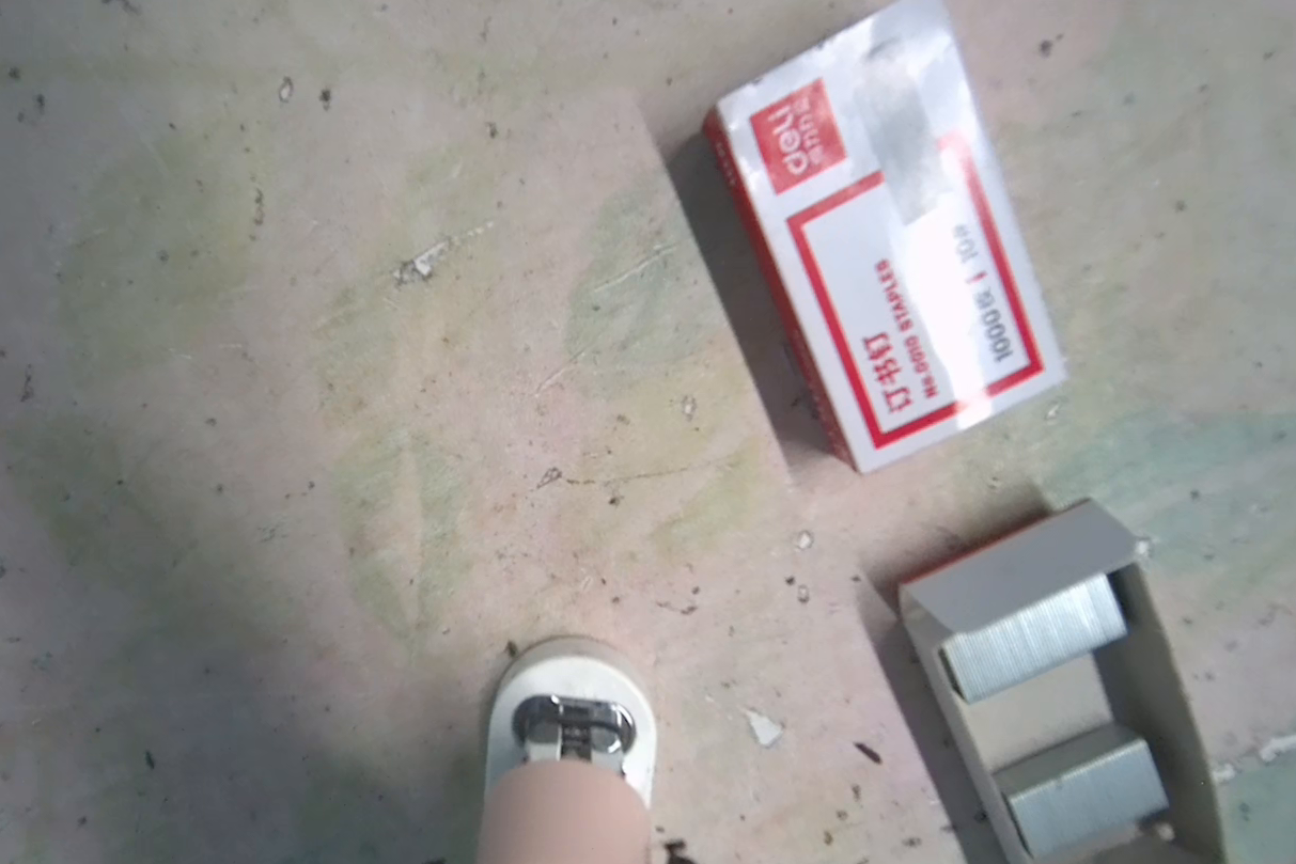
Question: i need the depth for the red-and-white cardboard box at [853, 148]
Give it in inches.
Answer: The red-and-white cardboard box at [853, 148] sits about 3.7 in away.

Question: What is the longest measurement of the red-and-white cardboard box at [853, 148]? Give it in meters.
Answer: Roughly 0.051 m at its longest.

